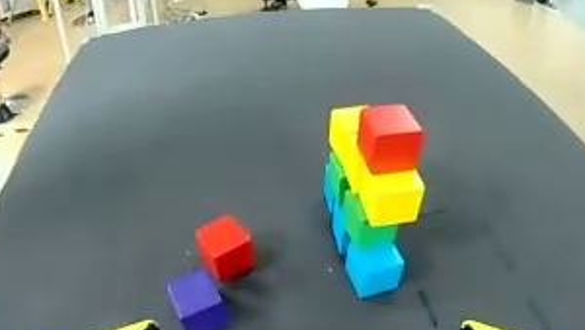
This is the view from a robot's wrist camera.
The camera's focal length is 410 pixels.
Along the camera's viewing axis, the purple cube at (x=201, y=309) is 236 millimetres out.
The breadth of the yellow cube at (x=392, y=198) is about 36 millimetres.
The estimated width of the red cube at (x=227, y=250) is 34 millimetres.
